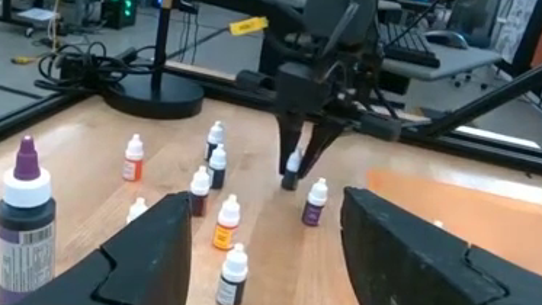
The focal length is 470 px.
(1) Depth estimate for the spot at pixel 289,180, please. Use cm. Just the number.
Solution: 53.3
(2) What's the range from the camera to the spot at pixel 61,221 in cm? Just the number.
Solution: 39.4
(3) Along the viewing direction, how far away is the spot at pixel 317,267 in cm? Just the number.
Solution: 41.5
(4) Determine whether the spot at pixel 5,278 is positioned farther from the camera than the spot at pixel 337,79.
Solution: No
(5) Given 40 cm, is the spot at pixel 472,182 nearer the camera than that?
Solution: No
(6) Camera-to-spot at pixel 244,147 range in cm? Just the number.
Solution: 62.0
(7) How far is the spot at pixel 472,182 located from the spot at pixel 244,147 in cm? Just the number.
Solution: 31.0
